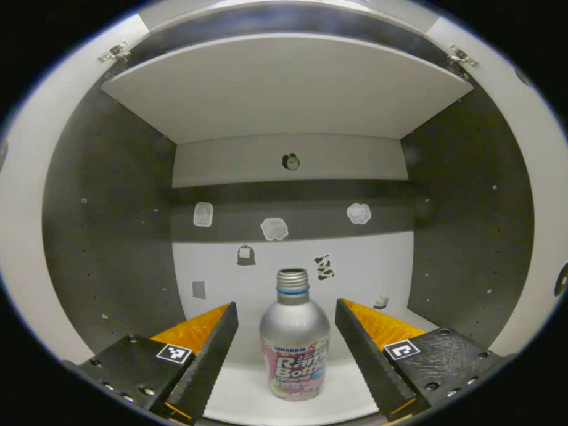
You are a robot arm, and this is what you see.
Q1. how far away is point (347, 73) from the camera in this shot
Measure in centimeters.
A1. 17.6

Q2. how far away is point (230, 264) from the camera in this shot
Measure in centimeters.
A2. 32.5

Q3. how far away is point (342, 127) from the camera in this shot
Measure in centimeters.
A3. 33.0

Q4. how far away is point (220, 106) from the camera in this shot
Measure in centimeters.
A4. 24.4

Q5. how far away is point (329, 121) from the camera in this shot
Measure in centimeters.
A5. 30.8

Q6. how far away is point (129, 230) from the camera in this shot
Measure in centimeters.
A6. 21.3

